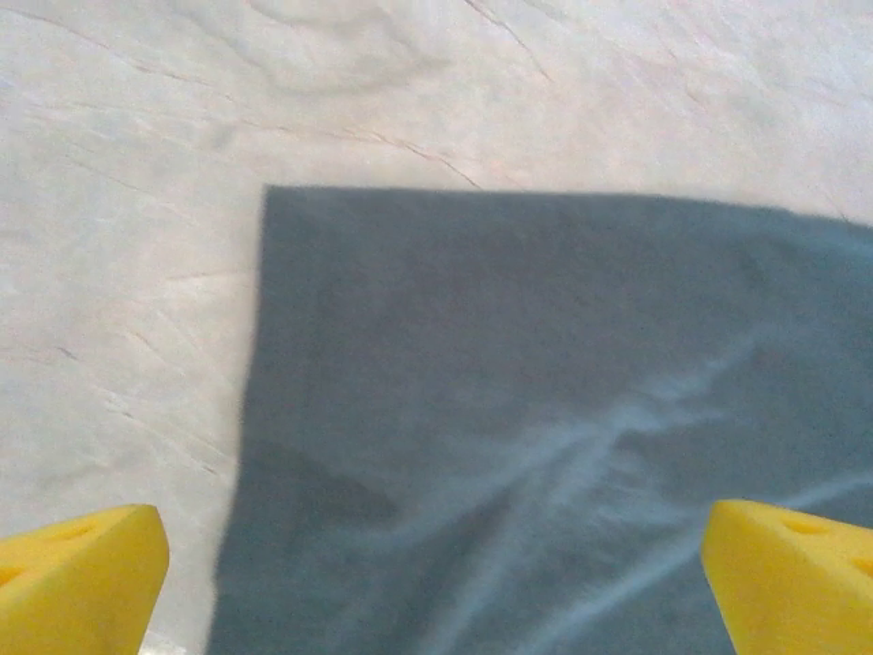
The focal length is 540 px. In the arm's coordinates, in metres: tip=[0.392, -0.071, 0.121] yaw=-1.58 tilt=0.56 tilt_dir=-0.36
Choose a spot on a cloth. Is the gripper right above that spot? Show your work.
Cloth: at (546, 410)
Going straight down, the gripper lands at: (371, 448)
Offset right in the picture ≈ 0.066 m
Offset up in the picture ≈ 0.012 m
Picture right, in the arm's axes = (cos(yaw), sin(yaw)) = (cos(-1.58), sin(-1.58)) = (-0.009, -1.000)
Picture up, in the arm's axes = (-sin(yaw), cos(yaw)) = (1.000, -0.009)
Move = offset right × picture right + offset up × picture up = 0.066 × (-0.009, -1.000) + 0.012 × (1.000, -0.009) = (0.011, -0.066) m
Target = tip + move = (0.392, -0.071) + (0.011, -0.066) = (0.403, -0.137) m
Length of the move = √(0.011² + (-0.066)²) = 0.067 m
Lined up (within 0.02 m)? 0.067 ≥ 0.02, so no
